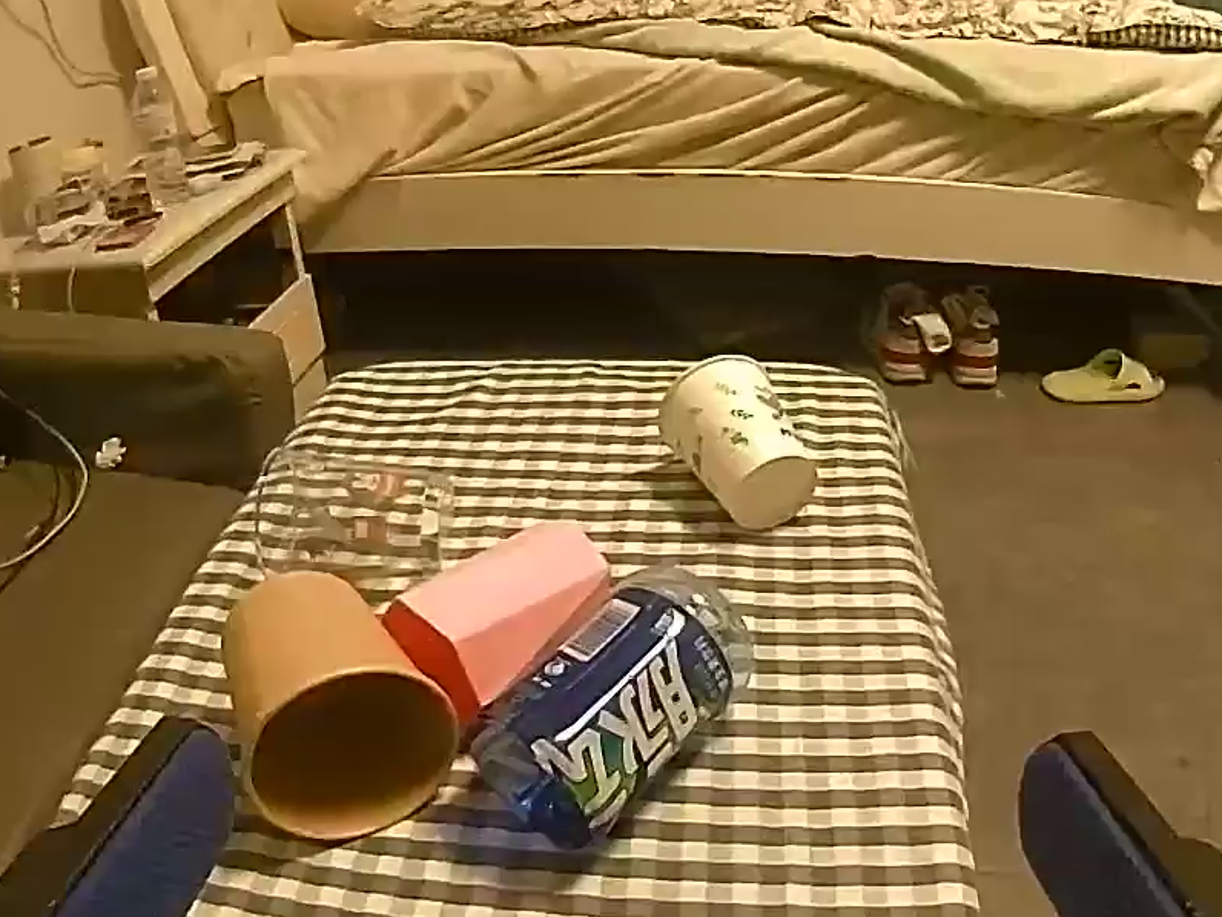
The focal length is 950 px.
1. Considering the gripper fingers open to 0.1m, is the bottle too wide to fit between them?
No.
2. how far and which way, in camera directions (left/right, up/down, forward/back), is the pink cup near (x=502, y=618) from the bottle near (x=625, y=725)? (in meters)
0.052 to the left, then 0.031 up, then 0.055 forward
